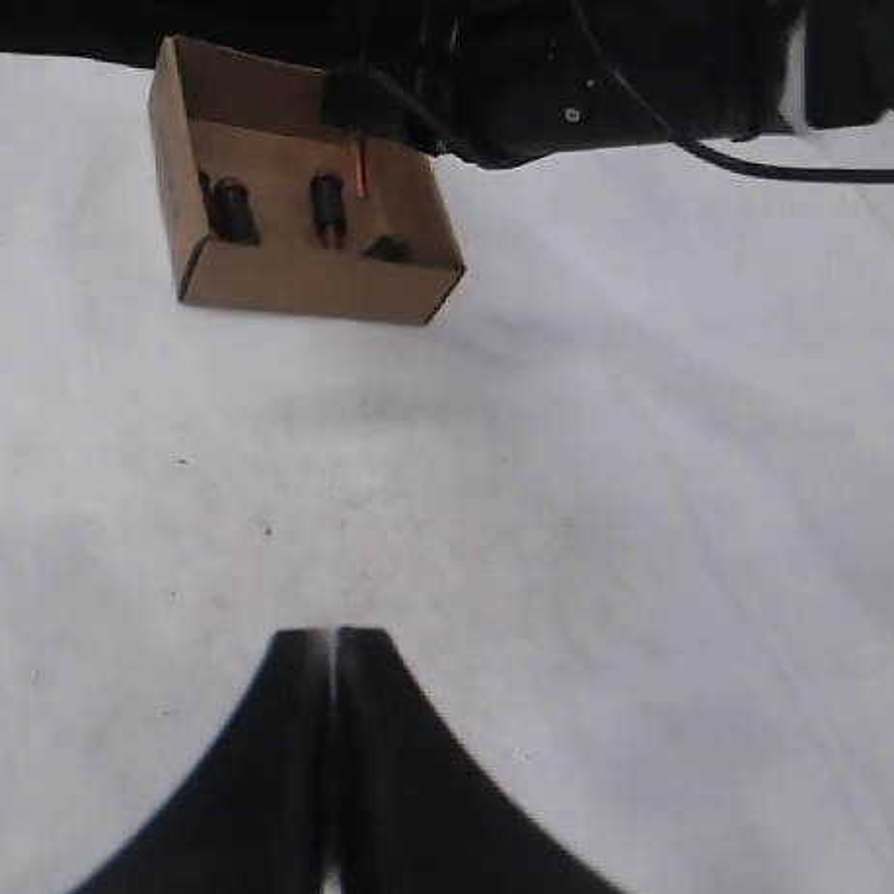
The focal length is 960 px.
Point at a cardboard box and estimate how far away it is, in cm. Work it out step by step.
Position in the image: (297, 193)
Edges: (157, 169), (438, 193)
Size in the image = √((438 − 157)² + (193 − 169)²) = 282 px
Real size ≈ 16.0 cm
Depth = focal length × real size ÷ size in the image = 960 × 16.0 ÷ 282 = 54.5 cm
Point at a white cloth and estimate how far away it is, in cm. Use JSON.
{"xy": [635, 544], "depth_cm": 52.5}
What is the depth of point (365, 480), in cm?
48.1
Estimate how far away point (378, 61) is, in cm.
38.7
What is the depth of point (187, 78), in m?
0.573
